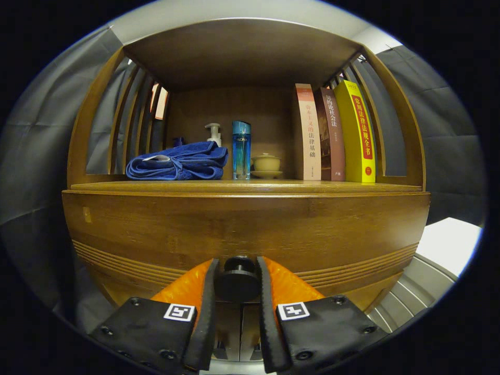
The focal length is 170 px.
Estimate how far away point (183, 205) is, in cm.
14.5
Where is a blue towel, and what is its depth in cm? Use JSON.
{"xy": [196, 160], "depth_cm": 26.8}
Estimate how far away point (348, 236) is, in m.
0.14
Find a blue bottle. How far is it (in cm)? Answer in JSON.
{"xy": [239, 126], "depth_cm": 43.7}
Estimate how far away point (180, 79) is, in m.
0.41
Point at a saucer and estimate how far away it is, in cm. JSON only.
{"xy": [263, 173], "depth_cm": 44.0}
